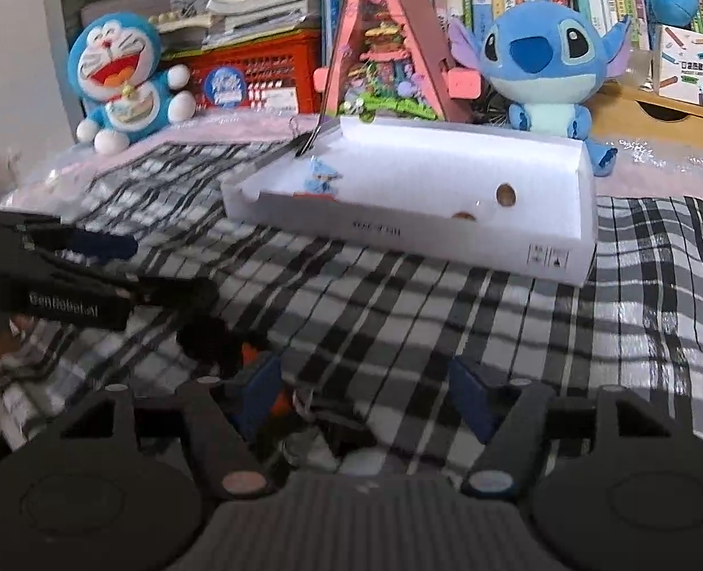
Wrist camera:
The distance between the camera and the point at (295, 167) comes out to seventeen inches.
As the crow flies, the point at (558, 38) to the tray at (431, 238) is ten inches.
The picture puts the point at (558, 38) at a depth of thirteen inches.
From the lens, the tray at (431, 238) is about eleven inches away.
In this photo, of the point at (40, 287) and the point at (204, 105), the more distant one is the point at (204, 105).
The 3D distance between the point at (204, 105) and the point at (40, 287) comes to twenty-six inches.
